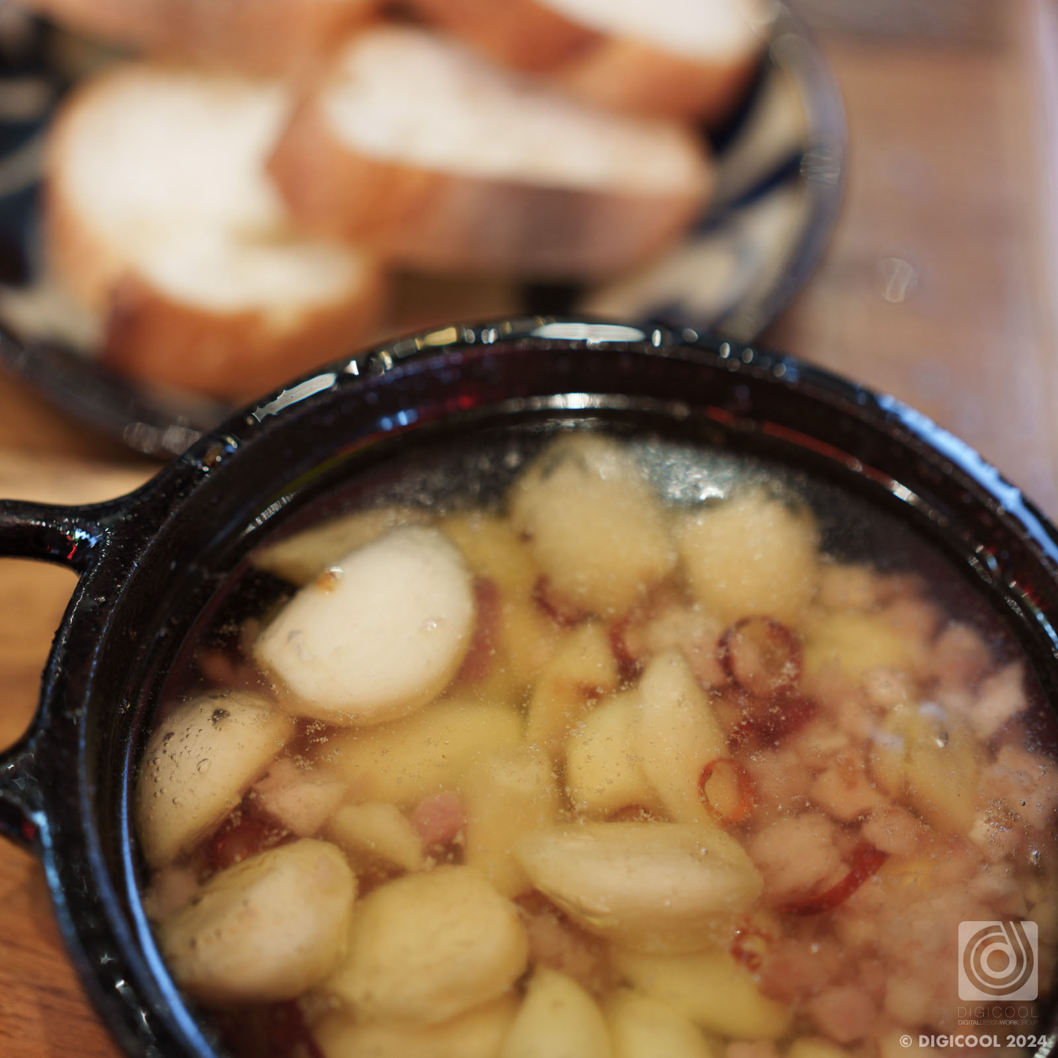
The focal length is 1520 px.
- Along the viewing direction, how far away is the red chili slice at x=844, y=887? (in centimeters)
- 15 centimetres
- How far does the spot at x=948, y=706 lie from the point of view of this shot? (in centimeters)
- 17 centimetres
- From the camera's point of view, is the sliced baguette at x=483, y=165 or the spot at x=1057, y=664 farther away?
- the sliced baguette at x=483, y=165
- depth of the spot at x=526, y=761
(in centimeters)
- 16 centimetres
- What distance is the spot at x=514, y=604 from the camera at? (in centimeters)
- 17 centimetres
